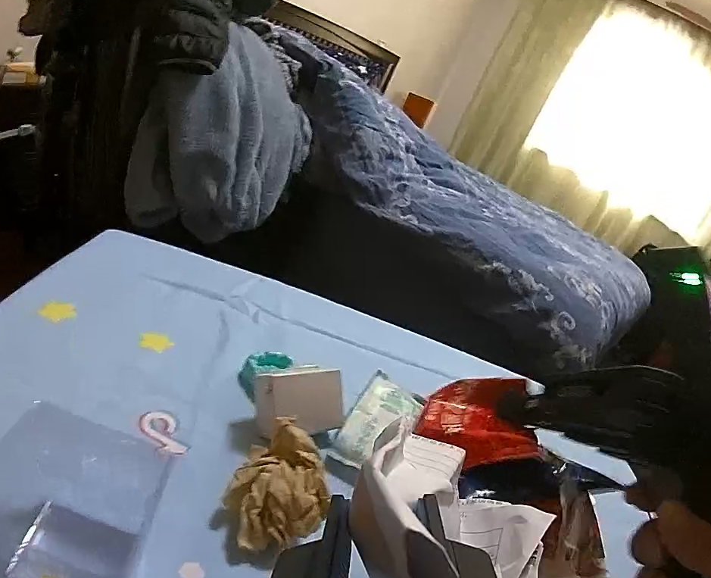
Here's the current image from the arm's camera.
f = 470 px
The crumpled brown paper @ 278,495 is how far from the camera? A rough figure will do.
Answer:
~19 centimeters
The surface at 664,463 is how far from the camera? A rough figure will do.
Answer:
~15 centimeters
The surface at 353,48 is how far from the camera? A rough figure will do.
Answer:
~269 centimeters
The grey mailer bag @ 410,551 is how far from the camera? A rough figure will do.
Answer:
~8 centimeters
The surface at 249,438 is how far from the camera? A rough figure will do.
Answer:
~25 centimeters
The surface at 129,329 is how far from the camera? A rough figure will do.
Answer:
~29 centimeters
